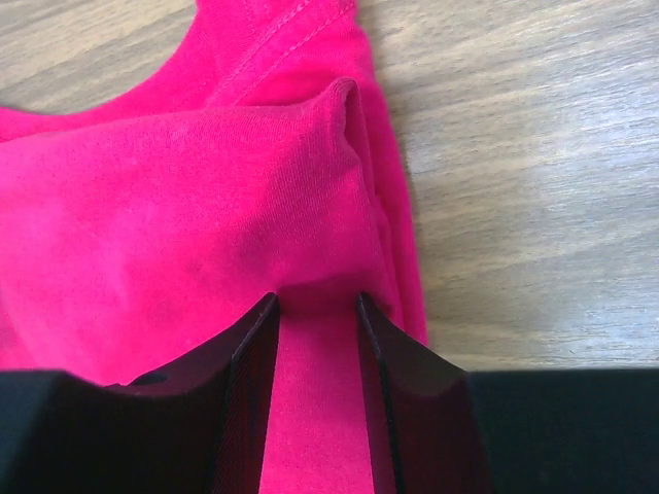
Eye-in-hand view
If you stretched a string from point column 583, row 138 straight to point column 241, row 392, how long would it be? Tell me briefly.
The straight-line distance between point column 583, row 138 and point column 241, row 392 is 12.1 cm.
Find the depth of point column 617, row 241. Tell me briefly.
From where the picture was taken, point column 617, row 241 is about 12.5 cm away.
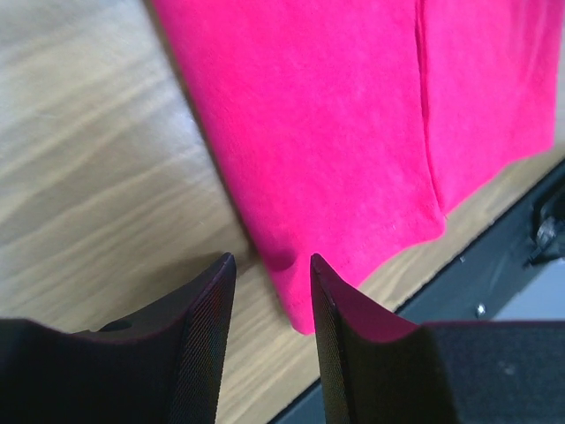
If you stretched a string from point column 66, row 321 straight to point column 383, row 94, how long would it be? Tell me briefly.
The straight-line distance between point column 66, row 321 and point column 383, row 94 is 16.0 cm.
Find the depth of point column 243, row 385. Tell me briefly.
From where the picture was taken, point column 243, row 385 is about 18.9 cm away.
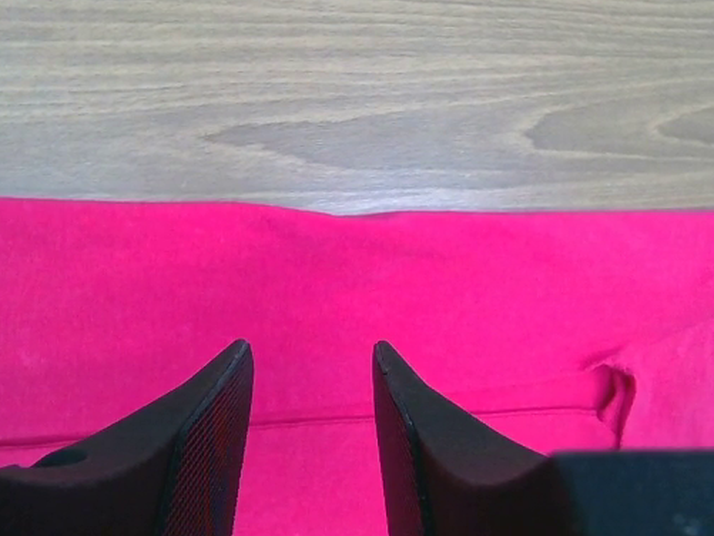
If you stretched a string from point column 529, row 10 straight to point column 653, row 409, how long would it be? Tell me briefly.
The straight-line distance between point column 529, row 10 and point column 653, row 409 is 26.3 cm.
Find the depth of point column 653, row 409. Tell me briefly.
From where the picture was taken, point column 653, row 409 is about 36.2 cm away.
